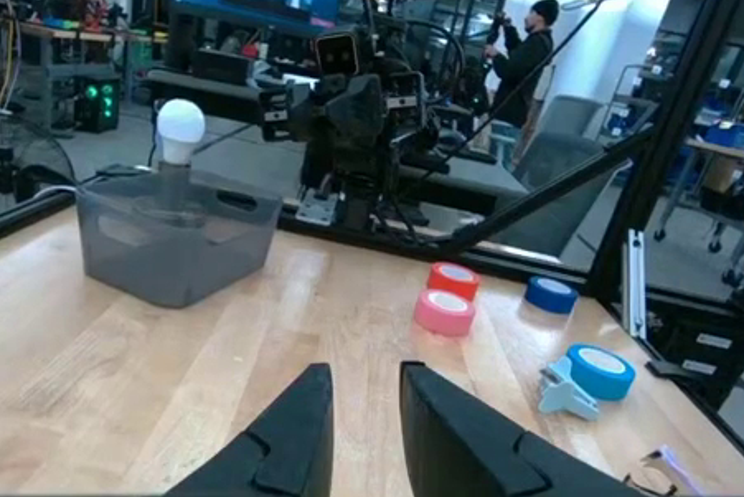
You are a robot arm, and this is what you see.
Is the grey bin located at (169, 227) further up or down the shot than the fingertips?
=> up
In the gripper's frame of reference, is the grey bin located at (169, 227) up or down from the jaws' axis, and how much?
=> 5 centimetres down
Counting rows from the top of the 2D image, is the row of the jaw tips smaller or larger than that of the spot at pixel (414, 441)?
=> smaller
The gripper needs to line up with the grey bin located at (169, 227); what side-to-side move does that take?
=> 13 centimetres left
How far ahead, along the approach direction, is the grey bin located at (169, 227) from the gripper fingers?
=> 34 centimetres
